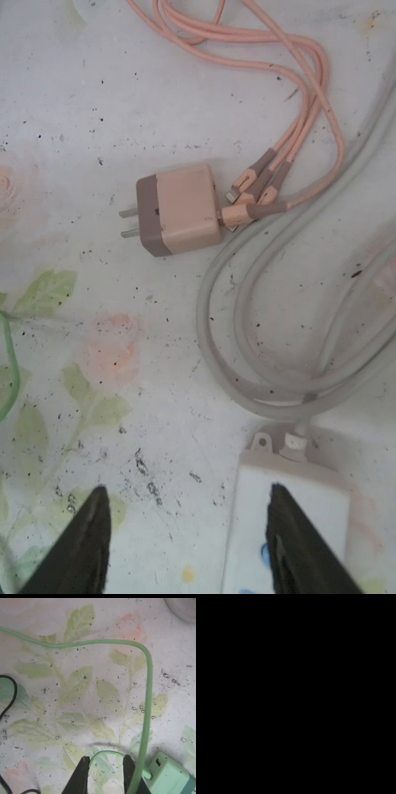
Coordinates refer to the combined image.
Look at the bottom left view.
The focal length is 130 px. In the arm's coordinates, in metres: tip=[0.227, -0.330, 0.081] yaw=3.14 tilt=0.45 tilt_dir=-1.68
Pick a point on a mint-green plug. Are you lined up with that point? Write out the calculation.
Mint-green plug: pixel (170, 778)
Spot straight below the gripper: (102, 732)
Error right in the image ≈ 0.077 m
Error up in the image ≈ -0.043 m
Image right, in the arm's axes = (cos(yaw), sin(yaw)) = (cos(3.14), sin(3.14)) = (-1.000, 0.002)
Image up, in the arm's axes = (-sin(yaw), cos(yaw)) = (-0.002, -1.000)
Move = error right · image right + error up · image up = 0.077 · (-1.000, 0.002) + (-0.043) · (-0.002, -1.000) = (-0.077, 0.043) m
New position = tip + move = (0.227, -0.330) + (-0.077, 0.043) = (0.150, -0.287) m
Length of the move = √((-0.077)² + 0.043²) = 0.088 m
Lined up (within 0.02 m)? 0.088 ≥ 0.02, so no
